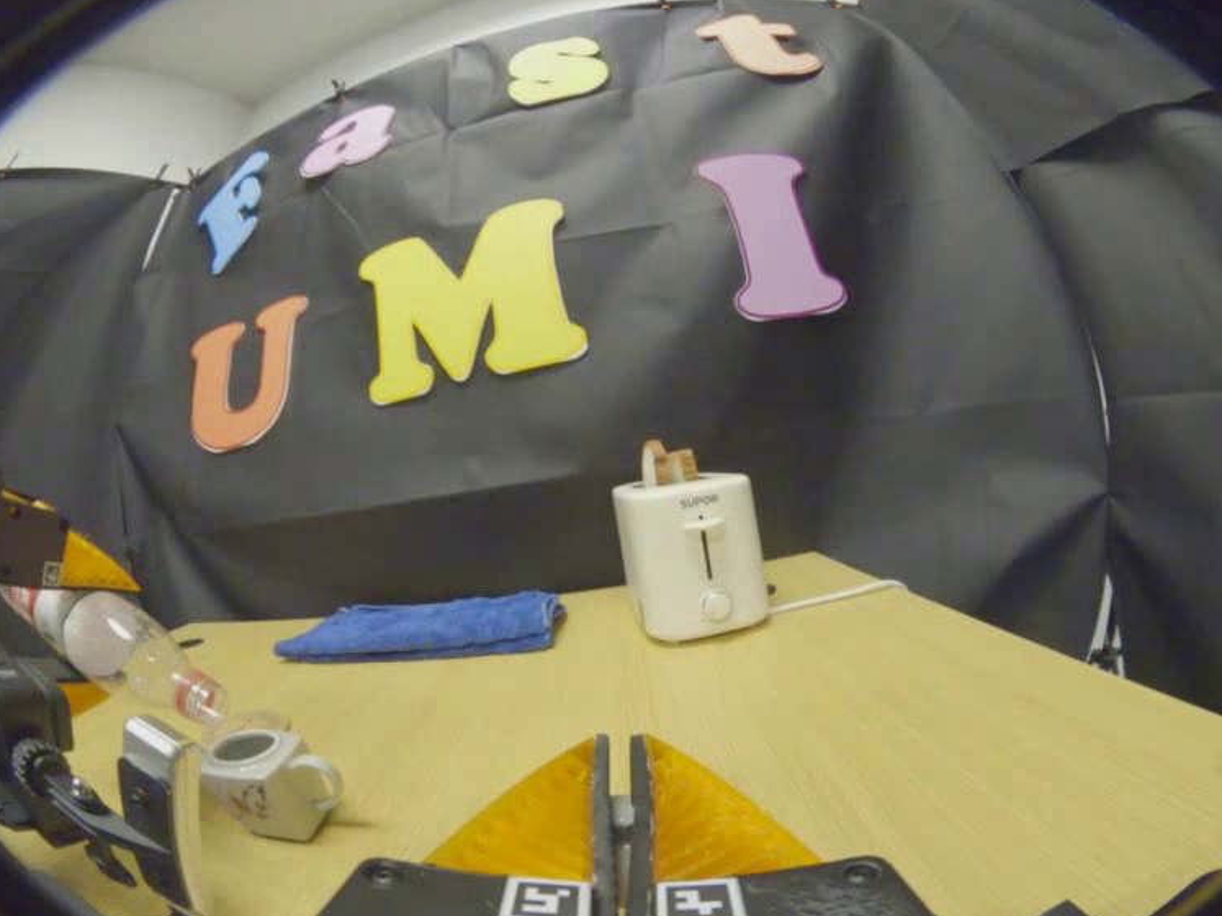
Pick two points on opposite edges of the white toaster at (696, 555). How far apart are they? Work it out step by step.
Real size ≈ 13.5 cm
Opposite edges: (623, 567), (759, 546)
Size in the image = sqrt((759 - 623)^2 + (567 - 546)^2) = 138 px
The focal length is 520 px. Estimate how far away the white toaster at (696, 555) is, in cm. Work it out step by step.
Distance = focal length * real size / size in the image = 520 * 13.5 / 138 = 50.9 cm
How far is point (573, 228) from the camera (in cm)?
70.5
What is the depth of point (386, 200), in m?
0.753
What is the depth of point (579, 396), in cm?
72.3
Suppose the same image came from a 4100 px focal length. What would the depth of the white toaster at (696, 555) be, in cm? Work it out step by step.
Distance = focal length * real size / size in the image = 4100 * 13.5 / 138 = 401.1 cm
